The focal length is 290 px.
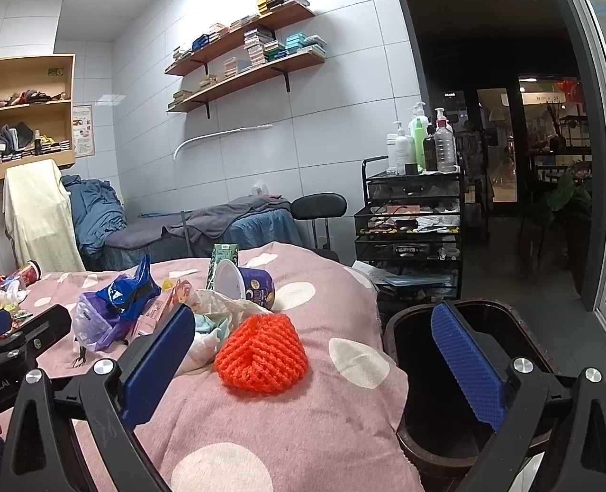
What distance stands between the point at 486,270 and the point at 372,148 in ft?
4.913

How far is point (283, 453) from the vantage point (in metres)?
0.167

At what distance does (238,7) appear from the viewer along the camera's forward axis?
1.472 metres

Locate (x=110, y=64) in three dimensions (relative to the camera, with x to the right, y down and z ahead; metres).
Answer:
(-2.336, -2.086, 2.398)

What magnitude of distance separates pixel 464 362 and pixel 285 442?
0.155 metres

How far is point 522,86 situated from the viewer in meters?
2.785

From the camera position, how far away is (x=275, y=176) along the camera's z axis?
1.728 m

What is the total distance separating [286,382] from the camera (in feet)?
0.729

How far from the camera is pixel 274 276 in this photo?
19.41 inches

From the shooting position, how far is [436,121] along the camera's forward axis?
0.876 m

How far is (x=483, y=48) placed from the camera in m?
2.812

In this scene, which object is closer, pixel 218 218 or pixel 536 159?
pixel 218 218

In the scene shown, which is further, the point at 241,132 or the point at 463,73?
the point at 463,73

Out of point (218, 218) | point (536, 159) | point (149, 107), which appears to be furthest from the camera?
point (536, 159)

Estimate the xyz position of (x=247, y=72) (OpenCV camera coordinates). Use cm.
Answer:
(-32.0, -96.0, 140.3)

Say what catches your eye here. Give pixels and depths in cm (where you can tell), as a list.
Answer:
- orange mesh net (262, 356)
- tipped cup (243, 285): 36.1 cm
- dark bin (420, 383): 47.3 cm

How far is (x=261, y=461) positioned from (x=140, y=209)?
9.910ft

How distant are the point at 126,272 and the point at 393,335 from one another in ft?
2.424
